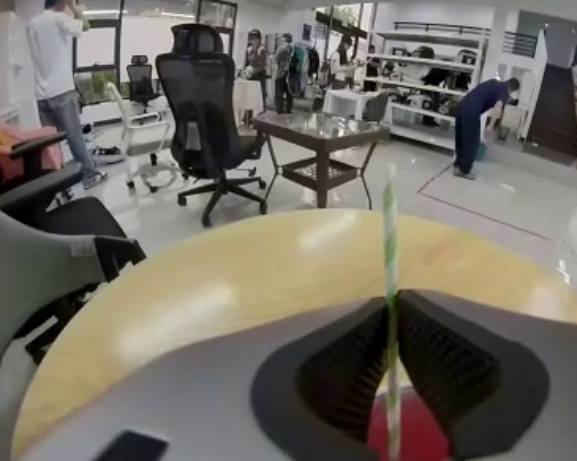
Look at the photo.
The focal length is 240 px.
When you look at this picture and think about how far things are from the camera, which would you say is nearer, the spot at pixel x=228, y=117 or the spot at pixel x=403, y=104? The spot at pixel x=228, y=117
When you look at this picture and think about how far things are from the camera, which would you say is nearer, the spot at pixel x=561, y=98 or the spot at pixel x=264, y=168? The spot at pixel x=264, y=168
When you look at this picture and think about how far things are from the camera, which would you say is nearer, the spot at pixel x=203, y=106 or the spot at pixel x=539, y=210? The spot at pixel x=203, y=106
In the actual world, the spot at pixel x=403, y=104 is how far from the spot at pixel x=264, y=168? About 2.56 metres
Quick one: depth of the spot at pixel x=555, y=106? About 2.98 metres
